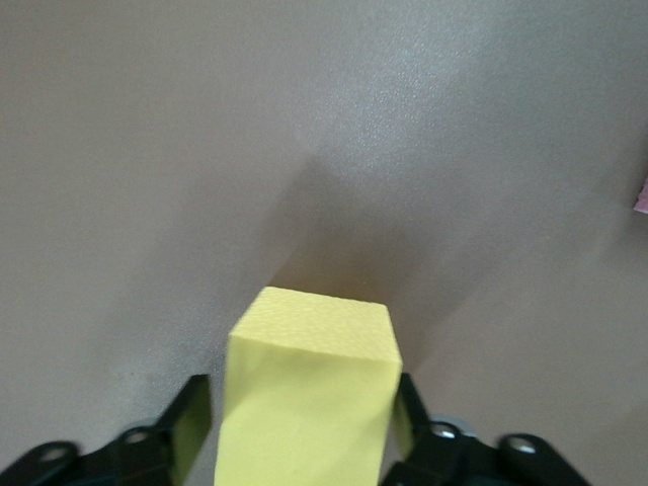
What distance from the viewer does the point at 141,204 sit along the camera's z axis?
0.618 feet

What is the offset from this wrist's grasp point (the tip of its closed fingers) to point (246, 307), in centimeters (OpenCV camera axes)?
(-2.9, -2.9, 3.0)

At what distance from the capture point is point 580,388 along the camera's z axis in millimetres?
191

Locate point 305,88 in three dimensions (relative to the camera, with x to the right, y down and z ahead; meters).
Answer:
(-0.009, -0.070, 0.175)

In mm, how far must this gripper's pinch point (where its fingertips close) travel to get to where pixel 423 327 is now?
67

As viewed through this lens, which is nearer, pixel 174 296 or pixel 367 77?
pixel 367 77

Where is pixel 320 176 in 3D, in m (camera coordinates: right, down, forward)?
(-0.003, -0.031, 0.181)

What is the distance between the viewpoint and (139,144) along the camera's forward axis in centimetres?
18.3

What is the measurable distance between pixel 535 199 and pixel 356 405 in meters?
0.12

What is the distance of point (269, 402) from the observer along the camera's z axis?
0.14 metres

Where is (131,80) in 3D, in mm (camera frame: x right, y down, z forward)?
(-90, -76, 179)

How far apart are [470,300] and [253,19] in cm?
16.2

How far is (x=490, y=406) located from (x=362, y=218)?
0.12 meters

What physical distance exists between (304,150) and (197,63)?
62 millimetres

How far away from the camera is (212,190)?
185mm

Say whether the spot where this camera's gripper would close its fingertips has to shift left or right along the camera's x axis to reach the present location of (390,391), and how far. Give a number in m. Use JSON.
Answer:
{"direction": "right", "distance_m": 0.033}

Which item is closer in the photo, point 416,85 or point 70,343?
point 416,85

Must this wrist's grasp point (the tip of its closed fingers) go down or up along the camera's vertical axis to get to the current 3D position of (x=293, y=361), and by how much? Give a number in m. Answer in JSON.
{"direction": "up", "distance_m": 0.019}

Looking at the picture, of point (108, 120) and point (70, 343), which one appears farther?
point (70, 343)

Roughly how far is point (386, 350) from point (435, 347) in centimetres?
6.2

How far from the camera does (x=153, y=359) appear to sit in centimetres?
20.2

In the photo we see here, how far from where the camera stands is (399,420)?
0.440 feet

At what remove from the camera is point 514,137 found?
17.3cm

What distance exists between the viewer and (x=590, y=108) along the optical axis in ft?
0.56

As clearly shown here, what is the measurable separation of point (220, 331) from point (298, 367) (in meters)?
0.08
